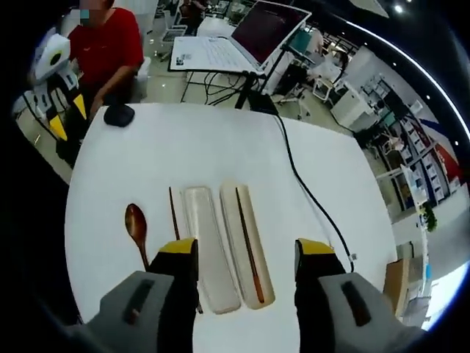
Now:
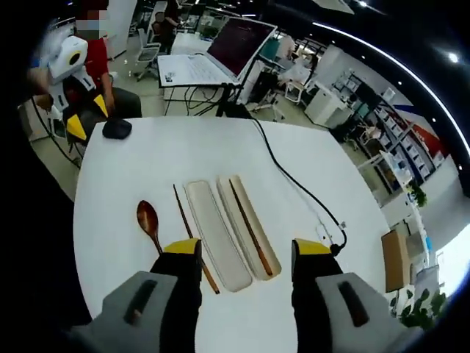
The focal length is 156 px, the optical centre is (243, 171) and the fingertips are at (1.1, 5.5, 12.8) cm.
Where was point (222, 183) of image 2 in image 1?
[227, 192]
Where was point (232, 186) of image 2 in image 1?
[238, 197]
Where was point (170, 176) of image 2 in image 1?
[170, 177]
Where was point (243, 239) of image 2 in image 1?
[239, 260]
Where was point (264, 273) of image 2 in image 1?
[256, 299]
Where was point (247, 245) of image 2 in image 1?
[242, 268]
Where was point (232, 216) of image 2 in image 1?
[231, 233]
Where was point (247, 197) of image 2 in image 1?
[253, 212]
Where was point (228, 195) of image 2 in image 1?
[230, 207]
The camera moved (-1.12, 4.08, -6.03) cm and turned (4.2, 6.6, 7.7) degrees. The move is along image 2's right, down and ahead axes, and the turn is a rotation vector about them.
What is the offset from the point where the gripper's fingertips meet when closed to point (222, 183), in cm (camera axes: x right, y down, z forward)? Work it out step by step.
In image 1: (227, 192)
Lens distortion: small
Without the rotation = (227, 192) rotated by (-4.2, -6.6, -7.7) degrees = (212, 208)
Parallax in y = 208 - 183 = 25 px
Pixels from centre = 208 - 171 = 37 px
Depth = (focal length * move down - pixels from centre * move ahead) / parallax = (156 * 4.08 - 37 * (-6.03)) / 25 = (636.48 - (-223.11)) / 25 = 859.59 / 25 = 34.4 cm
Right of the camera = (x - centre x) * depth / focal length = (222 - 243) * 34.4 / 156 = -4.6 cm
Down from the camera = (y - centre y) * depth / focal length = (183 - 171) * 34.4 / 156 = 2.6 cm
From the fingertips = (right, down, depth) - fingertips = (-4.6, 2.6, 34.4) - (1.1, 5.5, 12.8) = (-5.7, -2.9, 21.6) cm
Is that point where the fingertips would close? no
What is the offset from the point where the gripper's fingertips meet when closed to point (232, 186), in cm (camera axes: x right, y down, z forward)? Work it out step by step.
In image 1: (238, 197)
Lens distortion: small
Without the rotation = (238, 197) rotated by (-4.2, -6.6, -7.7) degrees = (224, 211)
Parallax in y = 211 - 186 = 25 px
Pixels from centre = 211 - 171 = 40 px
Depth = (focal length * move down - pixels from centre * move ahead) / parallax = (156 * 4.08 - 40 * (-6.03)) / 25 = (636.48 - (-241.2)) / 25 = 877.68 / 25 = 35.1 cm
Right of the camera = (x - centre x) * depth / focal length = (232 - 243) * 35.1 / 156 = -2.5 cm
Down from the camera = (y - centre y) * depth / focal length = (186 - 171) * 35.1 / 156 = 3.4 cm
From the fingertips = (right, down, depth) - fingertips = (-2.5, 3.4, 35.1) - (1.1, 5.5, 12.8) = (-3.6, -2.1, 22.3) cm
Is that point where the fingertips would close? no
